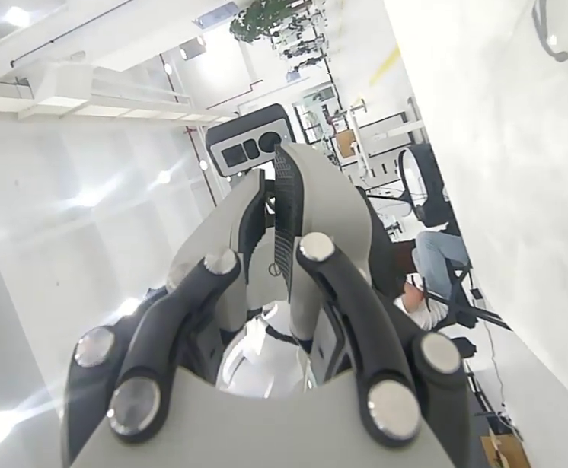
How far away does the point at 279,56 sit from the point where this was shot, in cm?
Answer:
609.7 cm
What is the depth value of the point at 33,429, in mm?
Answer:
4209 mm
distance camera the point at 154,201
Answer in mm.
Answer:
5800 mm
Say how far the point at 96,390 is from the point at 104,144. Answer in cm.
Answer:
602.1 cm
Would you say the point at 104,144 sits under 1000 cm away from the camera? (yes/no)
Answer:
yes
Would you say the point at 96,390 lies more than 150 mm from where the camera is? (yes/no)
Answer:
no
